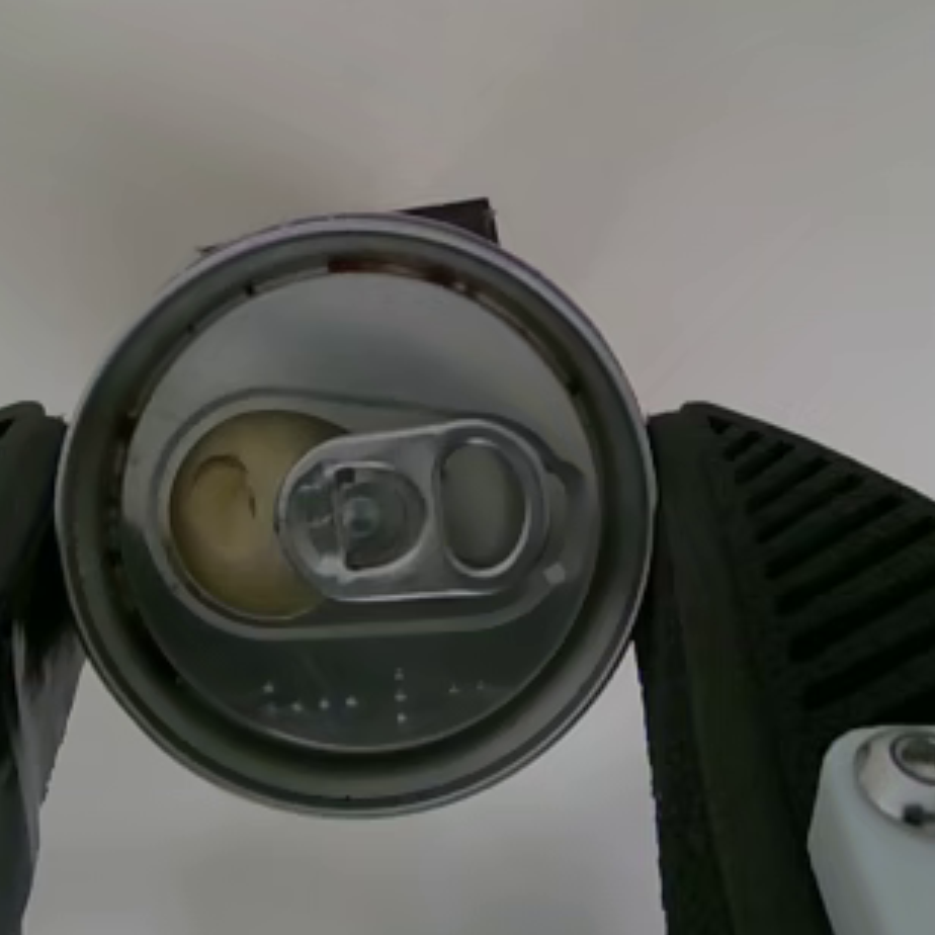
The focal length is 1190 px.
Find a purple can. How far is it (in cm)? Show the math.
Pixel: (353, 672)
Edge pixels: (297, 221), (422, 809)
Size in the image = √((422 − 297)² + (809 − 221)²) = 601 px
Physical size ≈ 5.6 cm
Depth = focal length × physical size / size in the image = 1190 × 5.6 / 601 = 11.1 cm
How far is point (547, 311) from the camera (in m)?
0.115
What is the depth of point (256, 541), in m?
0.112
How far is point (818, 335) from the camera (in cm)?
29.0
